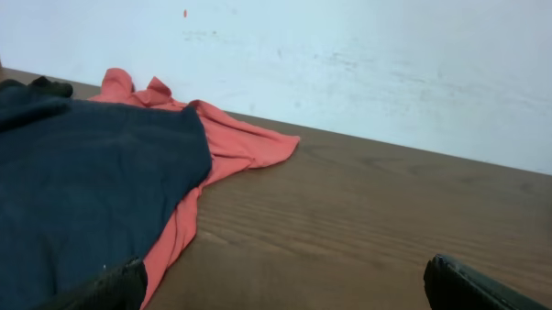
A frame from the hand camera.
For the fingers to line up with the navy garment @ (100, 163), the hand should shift 8 inches to the left.
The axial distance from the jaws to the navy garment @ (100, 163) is 8 inches.
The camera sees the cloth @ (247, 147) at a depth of 19 inches.
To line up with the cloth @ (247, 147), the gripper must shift left.
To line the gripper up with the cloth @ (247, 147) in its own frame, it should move 3 inches to the left and 4 inches down.
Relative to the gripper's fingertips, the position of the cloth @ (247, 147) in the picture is higher.
